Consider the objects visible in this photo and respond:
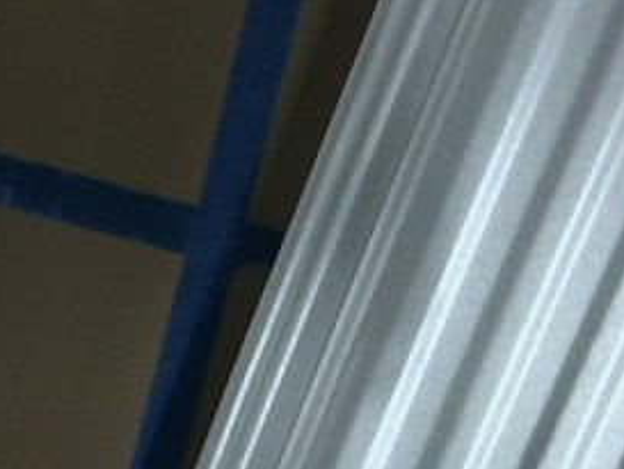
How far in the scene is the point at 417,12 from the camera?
204mm

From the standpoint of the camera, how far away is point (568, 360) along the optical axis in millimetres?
215

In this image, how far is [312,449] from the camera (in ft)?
0.716

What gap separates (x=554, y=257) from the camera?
212 millimetres

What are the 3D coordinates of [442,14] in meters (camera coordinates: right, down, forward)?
(0.025, -0.042, 0.205)

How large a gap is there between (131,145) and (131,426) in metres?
0.057

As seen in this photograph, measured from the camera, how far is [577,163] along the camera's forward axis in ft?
0.686

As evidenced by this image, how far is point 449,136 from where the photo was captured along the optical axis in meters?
0.209

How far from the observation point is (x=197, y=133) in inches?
8.27

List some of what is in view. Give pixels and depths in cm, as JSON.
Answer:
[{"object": "ribbed metal tray", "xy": [348, 293], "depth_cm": 21.3}]

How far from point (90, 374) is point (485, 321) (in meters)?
0.080

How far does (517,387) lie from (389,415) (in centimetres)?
2.7

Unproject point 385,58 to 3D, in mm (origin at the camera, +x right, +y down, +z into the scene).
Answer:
(14, -34, 205)

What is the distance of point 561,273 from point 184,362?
7.8 centimetres

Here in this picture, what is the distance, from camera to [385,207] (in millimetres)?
210
